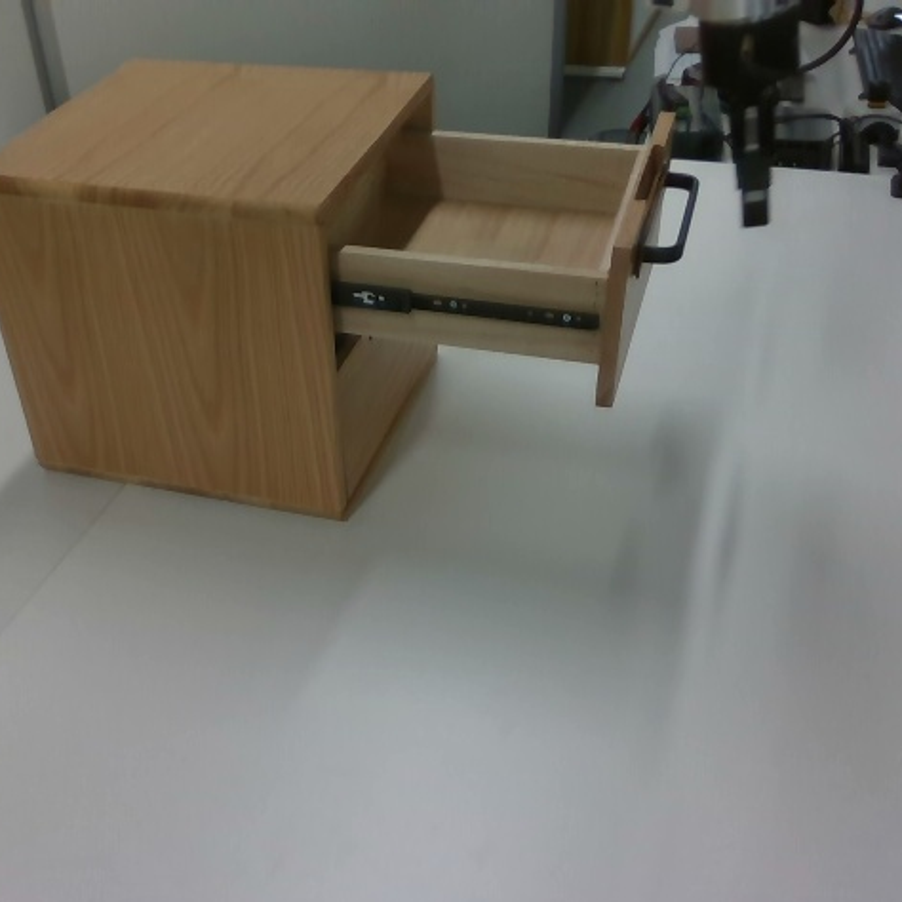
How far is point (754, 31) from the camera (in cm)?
87.8
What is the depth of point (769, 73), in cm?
89.3
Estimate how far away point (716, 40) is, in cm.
89.5
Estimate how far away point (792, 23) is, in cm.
88.2
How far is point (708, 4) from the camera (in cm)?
87.7
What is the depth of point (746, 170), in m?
0.927
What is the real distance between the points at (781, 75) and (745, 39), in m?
0.039
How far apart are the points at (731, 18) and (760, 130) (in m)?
0.090
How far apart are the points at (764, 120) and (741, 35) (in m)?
0.069
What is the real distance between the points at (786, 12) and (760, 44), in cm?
4.2
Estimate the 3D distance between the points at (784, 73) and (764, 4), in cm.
6.1
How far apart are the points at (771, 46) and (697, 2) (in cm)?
6.5
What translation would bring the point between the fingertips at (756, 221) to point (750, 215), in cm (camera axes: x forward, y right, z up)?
-1.5, -1.0, 0.2
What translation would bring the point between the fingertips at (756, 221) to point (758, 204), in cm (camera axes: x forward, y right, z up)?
-2.2, -0.7, 1.0
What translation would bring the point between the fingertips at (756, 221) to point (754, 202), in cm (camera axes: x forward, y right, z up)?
-2.2, -1.0, 1.1
